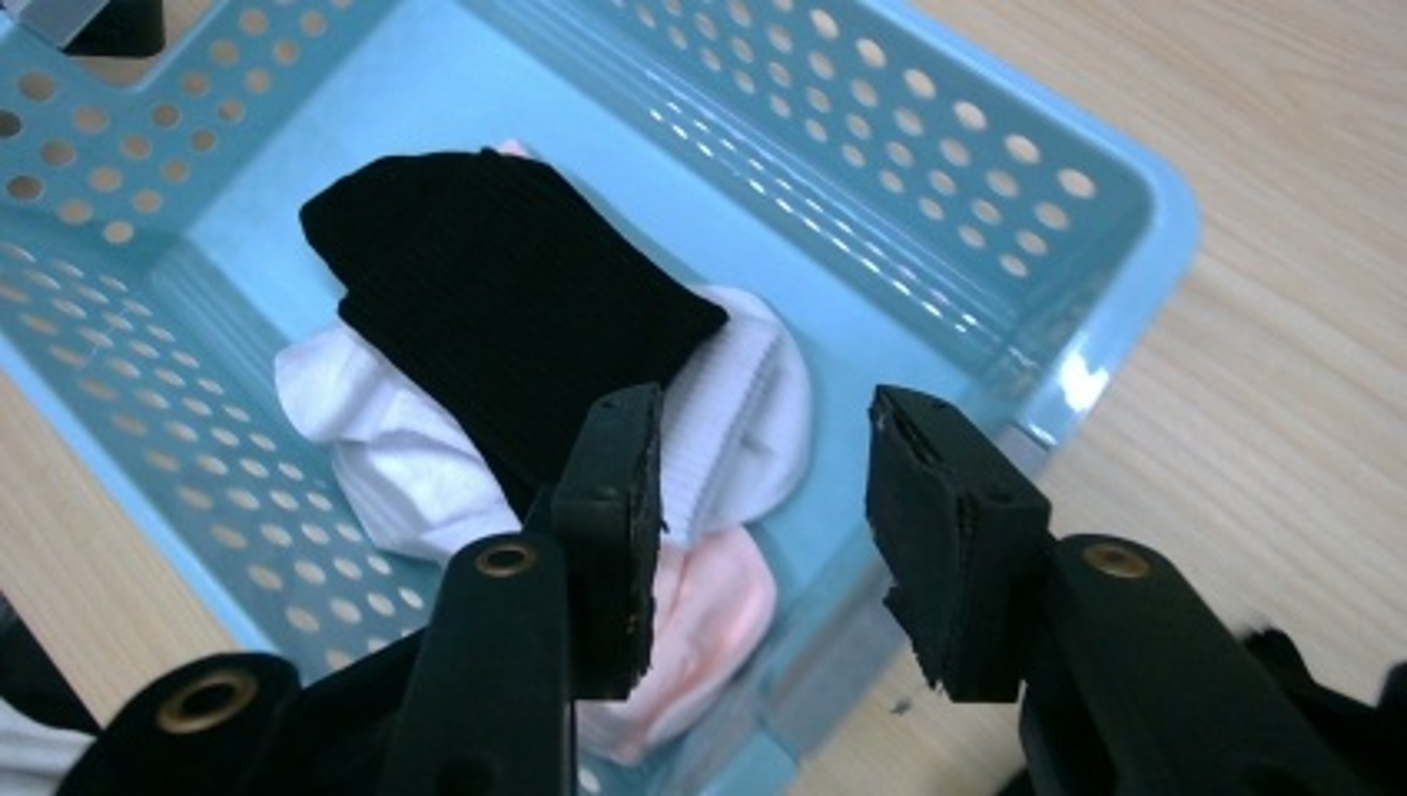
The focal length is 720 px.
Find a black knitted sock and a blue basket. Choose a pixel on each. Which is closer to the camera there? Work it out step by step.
Black knitted sock: pixel (516, 306), depth ≈ 21.5 cm
Blue basket: pixel (824, 157), depth ≈ 23.8 cm
Compare the depths: 21.5 < 23.8
Answer: black knitted sock
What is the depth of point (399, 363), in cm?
21.3
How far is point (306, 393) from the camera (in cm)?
22.0
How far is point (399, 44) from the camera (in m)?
0.285
